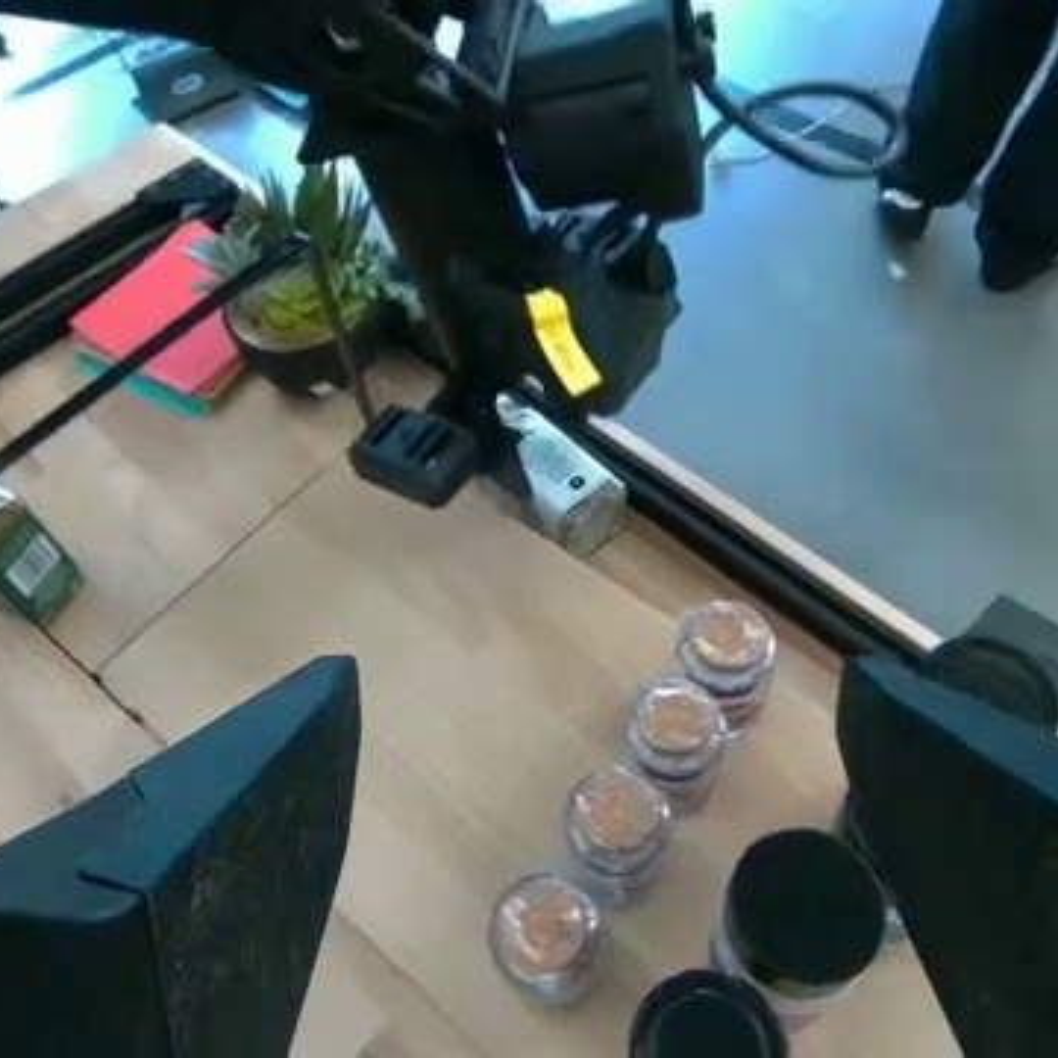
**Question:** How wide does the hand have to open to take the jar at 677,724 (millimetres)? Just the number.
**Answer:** 36

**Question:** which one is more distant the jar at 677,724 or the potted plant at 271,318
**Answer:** potted plant

